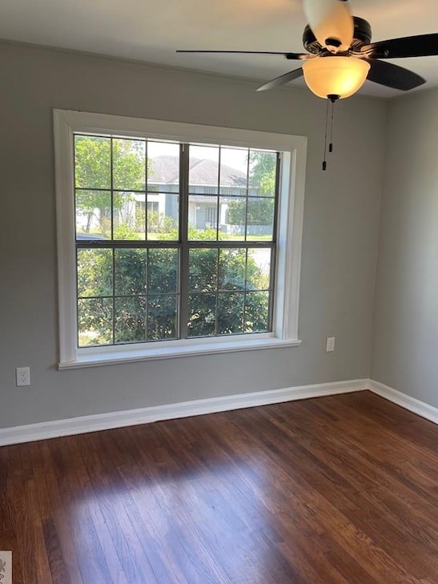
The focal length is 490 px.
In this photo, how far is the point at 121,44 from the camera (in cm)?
277

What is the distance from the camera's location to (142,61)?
10.1 feet

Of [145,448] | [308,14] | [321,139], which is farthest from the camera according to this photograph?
[321,139]

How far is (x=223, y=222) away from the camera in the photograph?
143 inches

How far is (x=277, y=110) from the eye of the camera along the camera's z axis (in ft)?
11.6

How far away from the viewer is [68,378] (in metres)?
3.22

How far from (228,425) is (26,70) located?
2.60 m

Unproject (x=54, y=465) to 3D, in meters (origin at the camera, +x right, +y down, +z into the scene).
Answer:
(-0.95, 1.00, 2.86)

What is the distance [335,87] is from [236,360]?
7.46ft

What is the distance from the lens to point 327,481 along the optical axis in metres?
2.74

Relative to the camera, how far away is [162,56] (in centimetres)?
297

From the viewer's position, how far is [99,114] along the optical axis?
9.99ft

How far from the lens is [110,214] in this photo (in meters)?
3.28

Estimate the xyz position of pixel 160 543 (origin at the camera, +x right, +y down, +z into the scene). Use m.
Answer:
(-0.26, 1.14, 2.22)

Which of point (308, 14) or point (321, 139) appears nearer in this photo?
point (308, 14)

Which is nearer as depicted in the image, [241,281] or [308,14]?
[308,14]

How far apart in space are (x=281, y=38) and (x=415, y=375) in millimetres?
2614

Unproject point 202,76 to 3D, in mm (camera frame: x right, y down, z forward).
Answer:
(-113, -1451, 3279)

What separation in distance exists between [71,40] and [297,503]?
9.18 ft

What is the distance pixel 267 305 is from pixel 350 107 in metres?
1.68

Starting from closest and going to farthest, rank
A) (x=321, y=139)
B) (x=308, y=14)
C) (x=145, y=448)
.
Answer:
1. (x=308, y=14)
2. (x=145, y=448)
3. (x=321, y=139)

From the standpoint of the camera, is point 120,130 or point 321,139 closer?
point 120,130

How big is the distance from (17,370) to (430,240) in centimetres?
301
